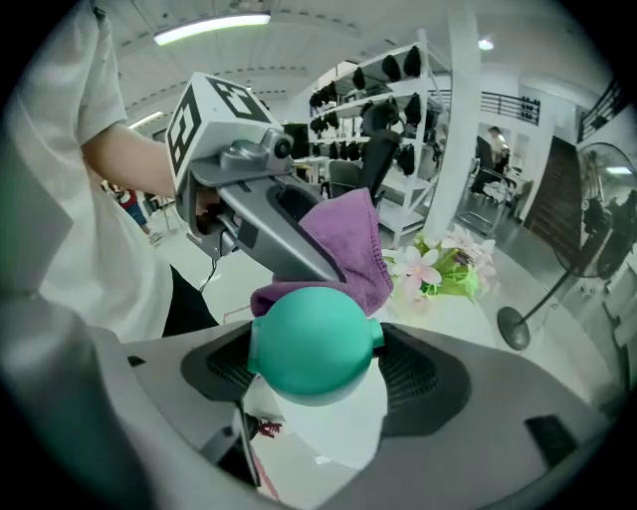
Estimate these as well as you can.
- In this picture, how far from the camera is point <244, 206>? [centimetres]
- About 8.4 cm.
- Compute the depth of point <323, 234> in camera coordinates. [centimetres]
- About 10.9 cm.
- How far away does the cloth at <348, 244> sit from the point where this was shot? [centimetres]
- About 10.5 cm.
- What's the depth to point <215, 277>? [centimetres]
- About 139.1 cm.
